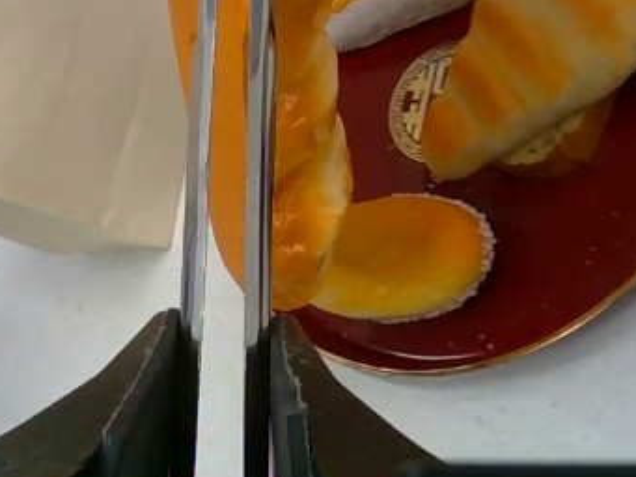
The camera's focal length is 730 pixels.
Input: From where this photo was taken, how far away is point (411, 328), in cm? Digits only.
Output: 38.0
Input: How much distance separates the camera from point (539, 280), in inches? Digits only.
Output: 13.7
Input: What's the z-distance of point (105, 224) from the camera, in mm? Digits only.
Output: 492
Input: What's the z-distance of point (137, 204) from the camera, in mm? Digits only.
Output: 510
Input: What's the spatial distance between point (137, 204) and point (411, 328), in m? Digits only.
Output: 0.230
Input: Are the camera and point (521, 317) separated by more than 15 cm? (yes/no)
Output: Yes.
